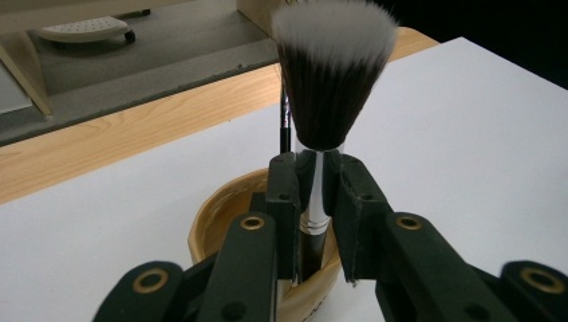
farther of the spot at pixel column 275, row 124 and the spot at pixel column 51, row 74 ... the spot at pixel column 51, row 74
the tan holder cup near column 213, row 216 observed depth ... 14 centimetres
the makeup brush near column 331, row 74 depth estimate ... 7 centimetres
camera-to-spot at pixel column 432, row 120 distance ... 32 centimetres
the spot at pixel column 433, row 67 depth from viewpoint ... 39 centimetres
